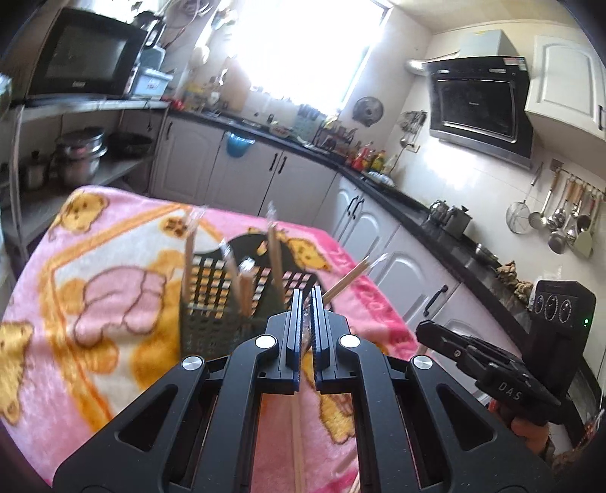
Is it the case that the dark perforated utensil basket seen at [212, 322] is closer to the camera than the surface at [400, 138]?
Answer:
Yes
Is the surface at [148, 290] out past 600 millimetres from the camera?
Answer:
No
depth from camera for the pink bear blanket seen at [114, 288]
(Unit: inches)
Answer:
10.4 inches
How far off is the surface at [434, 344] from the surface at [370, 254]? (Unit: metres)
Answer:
0.934 metres
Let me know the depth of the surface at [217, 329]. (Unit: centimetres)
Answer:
22.6 centimetres
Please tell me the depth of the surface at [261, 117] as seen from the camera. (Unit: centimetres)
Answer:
179.1 centimetres
